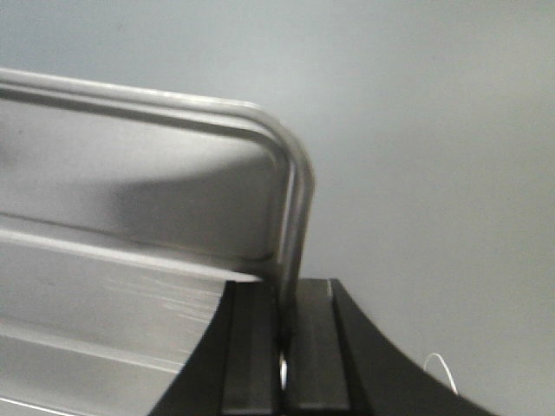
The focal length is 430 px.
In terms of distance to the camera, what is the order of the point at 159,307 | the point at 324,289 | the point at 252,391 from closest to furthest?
the point at 252,391
the point at 324,289
the point at 159,307

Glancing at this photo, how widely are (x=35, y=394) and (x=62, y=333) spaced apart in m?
0.062

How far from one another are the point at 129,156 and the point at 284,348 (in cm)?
6.9

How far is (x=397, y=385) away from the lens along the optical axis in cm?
7.0

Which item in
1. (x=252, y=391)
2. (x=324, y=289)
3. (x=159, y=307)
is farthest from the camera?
(x=159, y=307)

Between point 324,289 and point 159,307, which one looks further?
point 159,307

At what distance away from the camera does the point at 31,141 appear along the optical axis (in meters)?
0.127

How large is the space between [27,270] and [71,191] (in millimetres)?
49

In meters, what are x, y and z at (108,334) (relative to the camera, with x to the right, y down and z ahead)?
(-0.066, 0.056, 0.169)

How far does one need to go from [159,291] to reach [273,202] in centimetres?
6.0

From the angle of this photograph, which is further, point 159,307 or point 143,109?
point 159,307

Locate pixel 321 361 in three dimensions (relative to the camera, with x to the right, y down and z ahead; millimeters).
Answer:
(9, 33, 84)

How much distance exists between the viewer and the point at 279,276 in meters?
0.115

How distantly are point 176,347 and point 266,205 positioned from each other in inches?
3.17

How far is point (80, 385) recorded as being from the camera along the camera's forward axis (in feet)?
0.637

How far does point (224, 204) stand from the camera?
12.3 centimetres

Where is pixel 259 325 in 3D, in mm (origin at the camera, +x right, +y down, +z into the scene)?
(-4, 29, 93)

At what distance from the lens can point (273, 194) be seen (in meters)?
0.117

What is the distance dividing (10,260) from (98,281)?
32 millimetres

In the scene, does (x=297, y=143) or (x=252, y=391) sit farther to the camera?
(x=297, y=143)

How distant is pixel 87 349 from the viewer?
174 millimetres

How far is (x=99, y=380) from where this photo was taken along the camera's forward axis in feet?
0.622

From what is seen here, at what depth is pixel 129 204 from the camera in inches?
5.16
